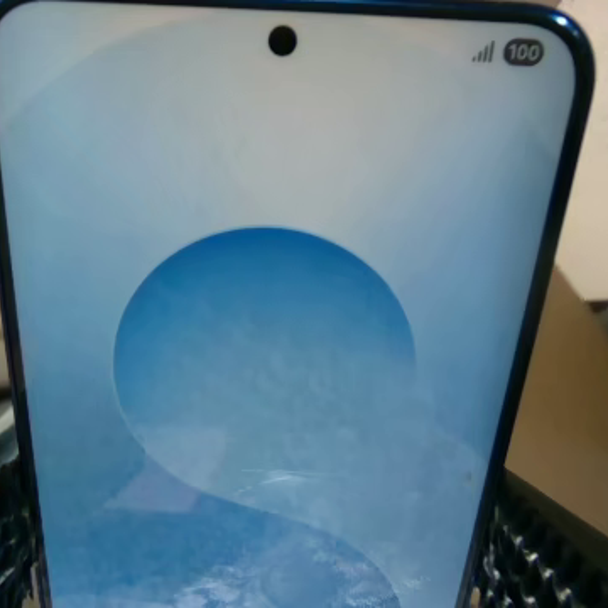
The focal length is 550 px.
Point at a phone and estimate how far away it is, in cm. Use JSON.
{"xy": [279, 168], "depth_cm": 6.8}
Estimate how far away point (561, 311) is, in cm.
92.0
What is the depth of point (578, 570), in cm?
6.3
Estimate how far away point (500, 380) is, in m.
0.077
